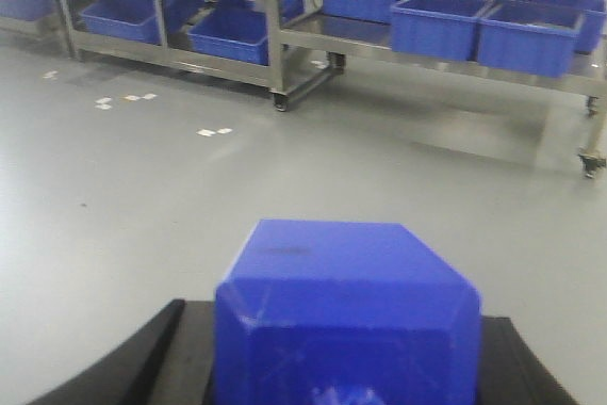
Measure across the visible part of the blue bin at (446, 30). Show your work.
Actual span ≈ 31.8 cm
Opposite edges: (392, 30), (476, 30)
Apparent span = 476 - 392 = 84 px
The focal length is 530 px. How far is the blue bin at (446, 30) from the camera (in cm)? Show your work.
Distance = focal length * actual span / apparent span = 530 * 31.8 / 84 = 200.6 cm
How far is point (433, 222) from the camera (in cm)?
180.3
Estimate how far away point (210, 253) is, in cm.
164.9
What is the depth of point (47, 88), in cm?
264.8
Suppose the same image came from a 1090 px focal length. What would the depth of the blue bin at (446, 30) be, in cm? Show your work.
Distance = focal length * actual span / apparent span = 1090 * 31.8 / 84 = 412.6 cm
